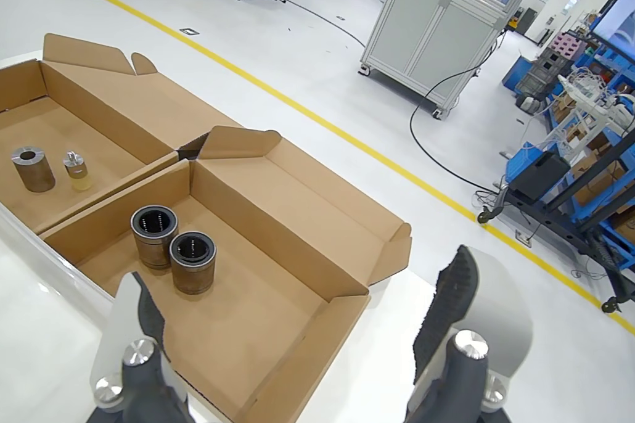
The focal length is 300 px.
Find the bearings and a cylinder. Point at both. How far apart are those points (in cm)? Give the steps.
Bearings: pixel (190, 261), depth ~ 34.0 cm
Cylinder: pixel (32, 169), depth ~ 37.3 cm
Gap in the image plane ~ 26.1 cm
Depth gap = 37.3 - 34.0 = 3.3 cm
Distance = sqrt(gap in the image plane**2 + depth gap**2) = sqrt(26.1**2 + 3.3**2) = 26.3 cm
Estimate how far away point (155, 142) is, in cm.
44.1
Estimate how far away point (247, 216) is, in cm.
44.0
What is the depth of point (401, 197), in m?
1.743
